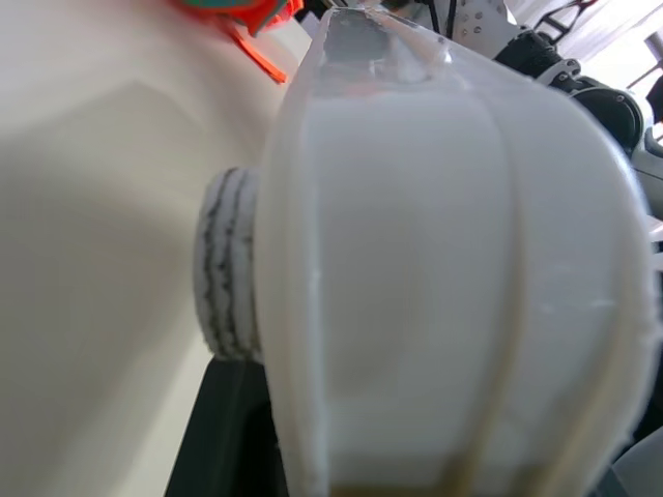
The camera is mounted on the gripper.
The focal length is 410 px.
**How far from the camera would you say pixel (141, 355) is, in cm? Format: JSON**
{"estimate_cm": 14.6}

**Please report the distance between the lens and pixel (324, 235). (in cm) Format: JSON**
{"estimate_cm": 6.1}

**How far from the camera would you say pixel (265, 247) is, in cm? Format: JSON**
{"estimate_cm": 6.5}

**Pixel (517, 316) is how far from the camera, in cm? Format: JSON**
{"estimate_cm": 6.2}

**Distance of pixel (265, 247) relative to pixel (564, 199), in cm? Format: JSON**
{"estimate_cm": 4.8}

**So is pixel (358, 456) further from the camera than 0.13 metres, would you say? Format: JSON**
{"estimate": false}

